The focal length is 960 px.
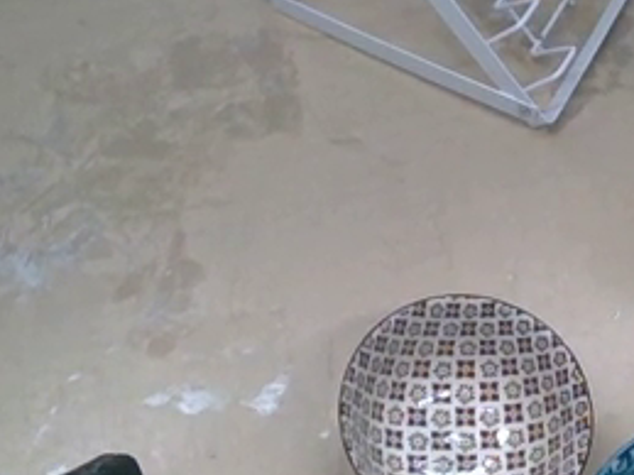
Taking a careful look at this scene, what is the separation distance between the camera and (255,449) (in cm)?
47.3

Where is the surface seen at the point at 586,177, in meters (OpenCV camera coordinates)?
(0.160, -0.036, 0.553)

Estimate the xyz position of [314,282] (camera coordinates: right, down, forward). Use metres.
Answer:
(0.000, 0.025, 0.520)

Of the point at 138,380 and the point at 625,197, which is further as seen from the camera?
the point at 625,197

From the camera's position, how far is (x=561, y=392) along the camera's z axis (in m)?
0.434

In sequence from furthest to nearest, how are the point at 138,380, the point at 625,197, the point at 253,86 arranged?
the point at 253,86 → the point at 625,197 → the point at 138,380

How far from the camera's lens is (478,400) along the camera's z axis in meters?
0.468

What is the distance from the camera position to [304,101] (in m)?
0.583

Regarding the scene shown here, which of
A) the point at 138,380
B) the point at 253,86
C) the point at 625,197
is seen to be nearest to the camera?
the point at 138,380

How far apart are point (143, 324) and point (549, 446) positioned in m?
0.217

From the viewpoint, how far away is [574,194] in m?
0.547

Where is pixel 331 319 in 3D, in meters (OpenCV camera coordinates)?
(0.009, 0.044, 0.509)

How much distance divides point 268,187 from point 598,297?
0.641 feet

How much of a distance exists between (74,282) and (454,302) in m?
0.204

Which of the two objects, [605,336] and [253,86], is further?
[253,86]

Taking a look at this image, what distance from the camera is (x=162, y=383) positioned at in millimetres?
492

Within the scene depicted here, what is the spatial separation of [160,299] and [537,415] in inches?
8.09

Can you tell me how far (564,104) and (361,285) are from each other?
17.4 centimetres

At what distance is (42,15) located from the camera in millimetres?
616

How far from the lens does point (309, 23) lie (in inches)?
24.09

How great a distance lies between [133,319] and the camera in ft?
1.676

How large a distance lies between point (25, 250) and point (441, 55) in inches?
10.60

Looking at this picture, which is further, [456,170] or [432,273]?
[456,170]
